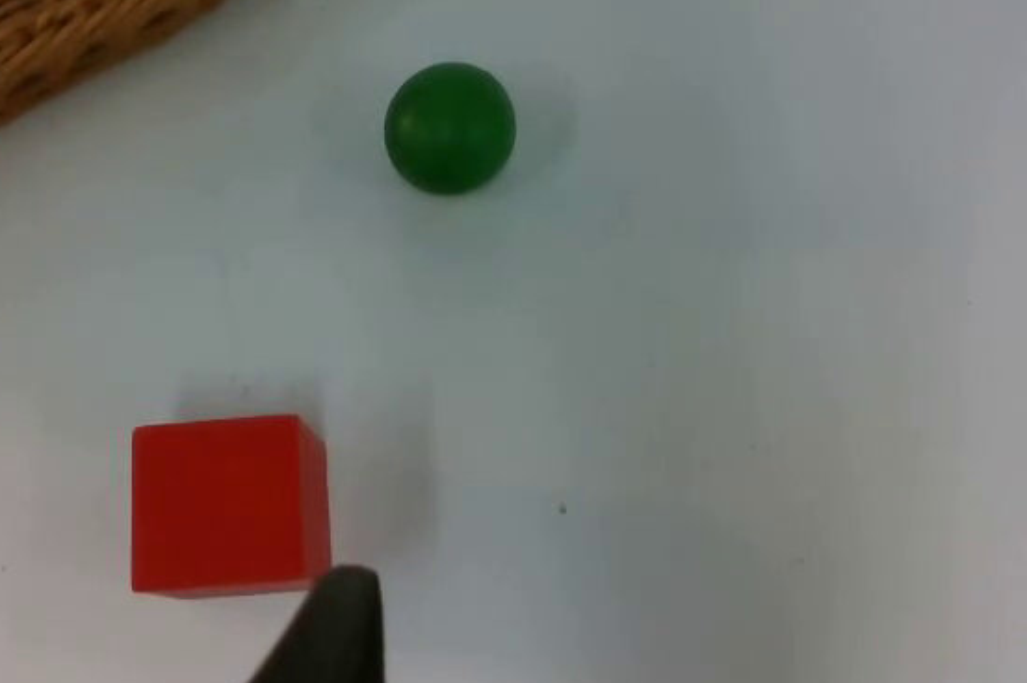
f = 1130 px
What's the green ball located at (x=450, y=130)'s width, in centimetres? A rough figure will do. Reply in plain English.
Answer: The width of the green ball located at (x=450, y=130) is 4 centimetres.
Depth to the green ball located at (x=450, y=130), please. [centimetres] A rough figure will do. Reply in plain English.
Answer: Relative to the camera, the green ball located at (x=450, y=130) sits at a depth of 36 centimetres.
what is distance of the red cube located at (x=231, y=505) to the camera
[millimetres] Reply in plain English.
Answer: The estimated depth of the red cube located at (x=231, y=505) from the camera is 317 millimetres.
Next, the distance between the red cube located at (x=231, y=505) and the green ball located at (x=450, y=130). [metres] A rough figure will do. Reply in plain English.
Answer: In the real scene, the red cube located at (x=231, y=505) and the green ball located at (x=450, y=130) are separated by 0.14 metres, point to point.
